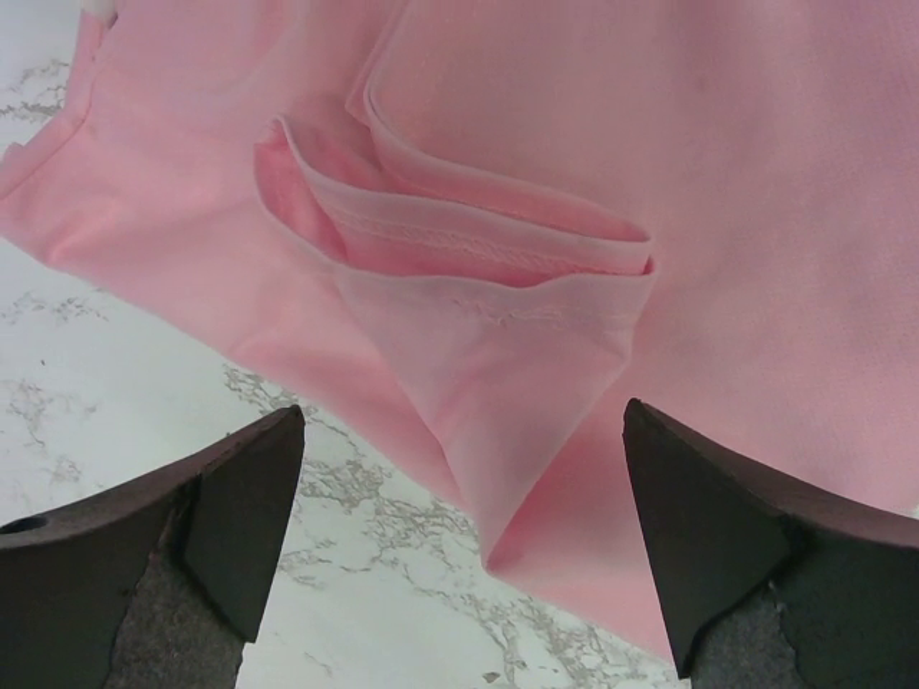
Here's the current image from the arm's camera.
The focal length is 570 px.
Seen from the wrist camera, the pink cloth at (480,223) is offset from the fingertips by 0.005 metres to the right.
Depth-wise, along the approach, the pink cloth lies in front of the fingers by 0.042 metres.
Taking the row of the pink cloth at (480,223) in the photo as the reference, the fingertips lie below it.
